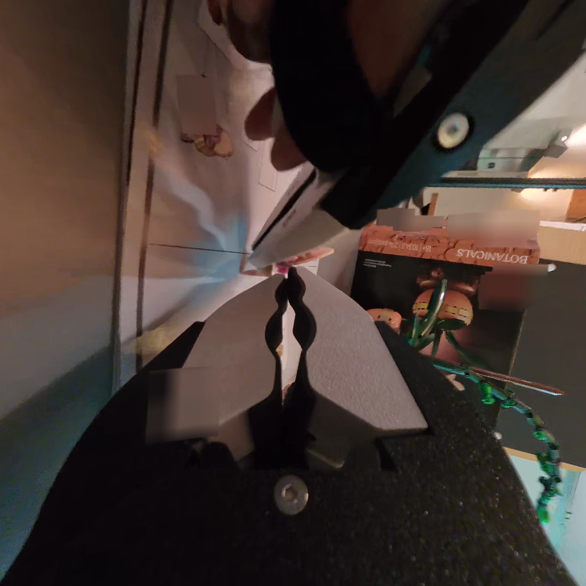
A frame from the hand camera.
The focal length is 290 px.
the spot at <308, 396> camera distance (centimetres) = 7.0
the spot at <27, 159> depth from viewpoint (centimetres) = 6.5
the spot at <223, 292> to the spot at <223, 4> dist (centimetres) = 10.4
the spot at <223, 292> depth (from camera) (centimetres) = 13.6
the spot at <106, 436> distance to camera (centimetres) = 6.1
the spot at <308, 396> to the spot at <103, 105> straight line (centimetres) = 9.3
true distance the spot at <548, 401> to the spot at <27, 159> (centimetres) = 58.6
